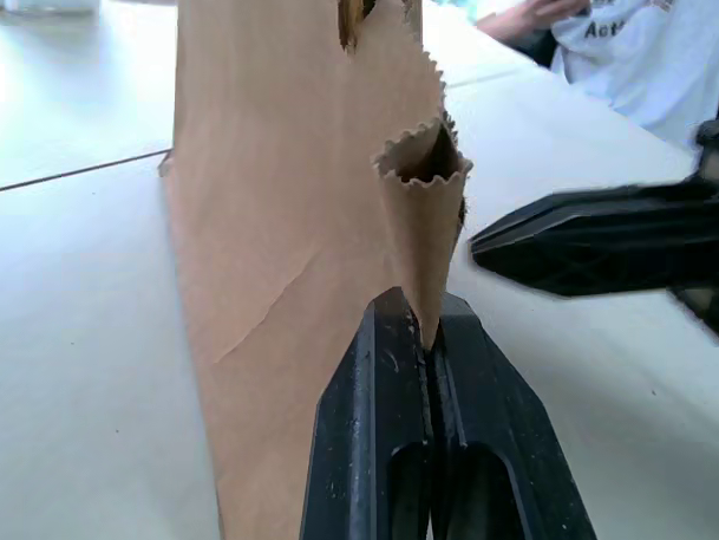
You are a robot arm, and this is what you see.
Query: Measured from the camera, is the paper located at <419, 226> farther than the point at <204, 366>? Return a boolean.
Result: false
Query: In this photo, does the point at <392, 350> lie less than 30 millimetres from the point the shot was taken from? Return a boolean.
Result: false
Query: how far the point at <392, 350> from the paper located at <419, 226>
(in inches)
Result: Estimated: 0.7 inches.
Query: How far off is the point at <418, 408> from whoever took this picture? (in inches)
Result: 2.4 inches.
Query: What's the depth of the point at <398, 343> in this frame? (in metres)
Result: Depth: 0.068 metres.
